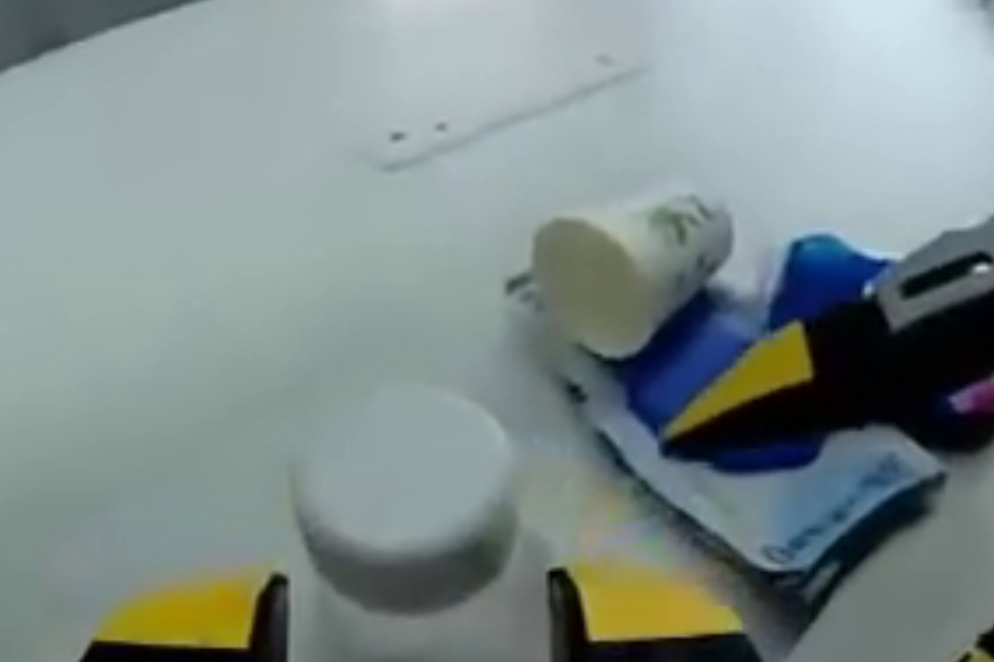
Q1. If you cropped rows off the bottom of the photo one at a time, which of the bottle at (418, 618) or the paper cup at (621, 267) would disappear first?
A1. The bottle.

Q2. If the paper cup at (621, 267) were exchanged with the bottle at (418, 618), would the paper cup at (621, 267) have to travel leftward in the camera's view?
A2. Yes.

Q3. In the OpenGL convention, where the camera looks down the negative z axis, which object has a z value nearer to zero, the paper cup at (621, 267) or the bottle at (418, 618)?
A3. The bottle.

